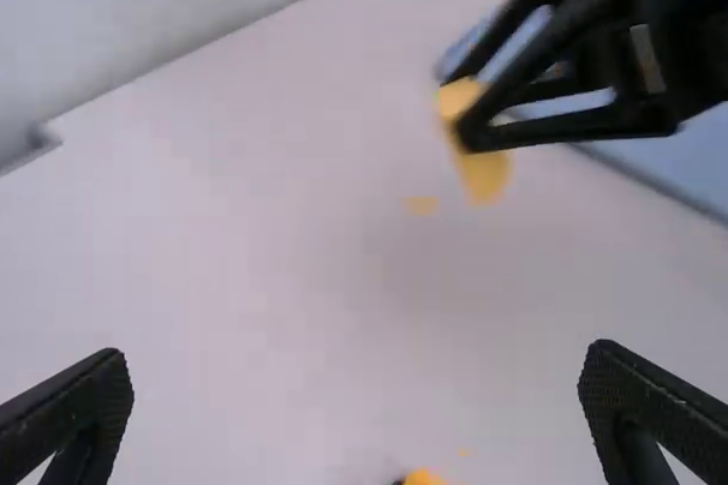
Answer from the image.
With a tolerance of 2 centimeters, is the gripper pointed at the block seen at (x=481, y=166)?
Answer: no
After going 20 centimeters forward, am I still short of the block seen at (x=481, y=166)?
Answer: no
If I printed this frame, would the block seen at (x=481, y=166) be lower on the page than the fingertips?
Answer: no
